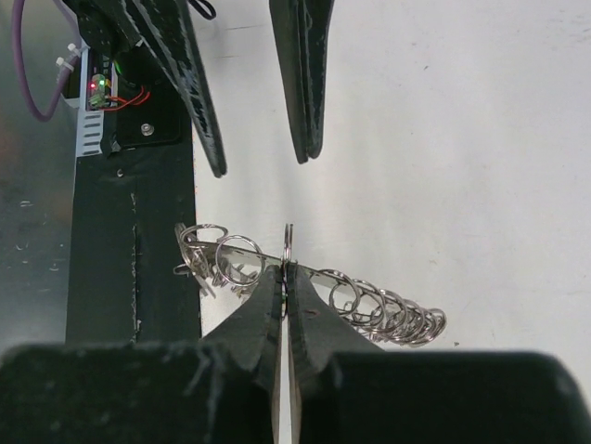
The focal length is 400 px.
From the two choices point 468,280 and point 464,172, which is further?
point 464,172

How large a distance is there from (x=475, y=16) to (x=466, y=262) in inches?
12.02

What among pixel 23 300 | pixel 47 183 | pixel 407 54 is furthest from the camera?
pixel 407 54

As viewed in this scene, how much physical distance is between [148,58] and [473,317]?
1.402 feet

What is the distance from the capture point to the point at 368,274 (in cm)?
38.8

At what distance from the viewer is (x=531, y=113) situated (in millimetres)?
442

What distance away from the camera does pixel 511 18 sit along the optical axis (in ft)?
1.582

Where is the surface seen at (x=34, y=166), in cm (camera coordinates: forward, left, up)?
(42.4, 28.1, 5.9)

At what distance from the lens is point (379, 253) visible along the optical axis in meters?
0.394

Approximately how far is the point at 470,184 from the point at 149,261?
1.100ft

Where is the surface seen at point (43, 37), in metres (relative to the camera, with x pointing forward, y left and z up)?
(0.480, 0.307, 0.224)

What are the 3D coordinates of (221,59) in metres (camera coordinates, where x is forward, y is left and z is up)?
(0.466, 0.087, 0.189)

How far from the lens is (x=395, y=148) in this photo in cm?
43.0

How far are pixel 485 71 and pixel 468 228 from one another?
0.194 m

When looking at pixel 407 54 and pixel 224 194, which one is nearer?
pixel 224 194

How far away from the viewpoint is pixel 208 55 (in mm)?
468

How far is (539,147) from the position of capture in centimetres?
42.9

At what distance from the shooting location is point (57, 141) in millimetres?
434

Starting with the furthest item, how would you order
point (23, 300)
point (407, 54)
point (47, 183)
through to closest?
point (407, 54)
point (47, 183)
point (23, 300)

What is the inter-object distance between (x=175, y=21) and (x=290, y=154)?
0.315 metres

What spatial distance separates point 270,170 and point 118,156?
16.5cm

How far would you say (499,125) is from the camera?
0.437 m
